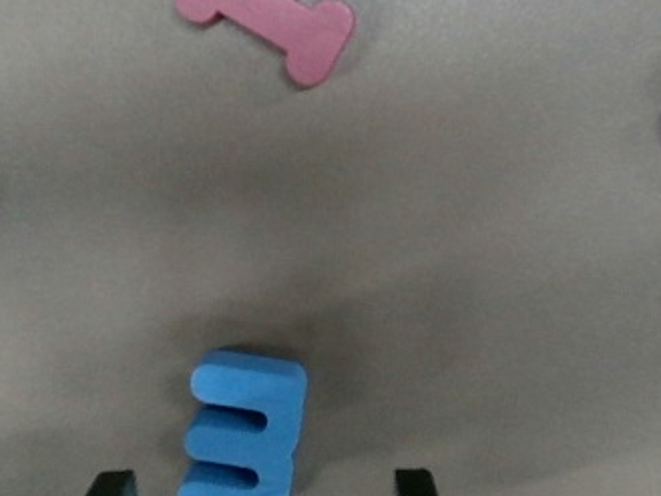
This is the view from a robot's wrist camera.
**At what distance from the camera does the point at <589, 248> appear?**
15.8 centimeters

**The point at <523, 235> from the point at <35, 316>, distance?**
10.3 centimeters

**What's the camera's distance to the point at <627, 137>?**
15.2 centimeters

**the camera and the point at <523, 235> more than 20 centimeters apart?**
Nope

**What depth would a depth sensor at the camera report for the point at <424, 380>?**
16.7 centimeters

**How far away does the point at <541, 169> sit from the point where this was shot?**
15.4 centimeters

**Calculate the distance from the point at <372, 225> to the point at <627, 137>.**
5.3 centimeters

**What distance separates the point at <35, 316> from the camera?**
16.4 centimeters

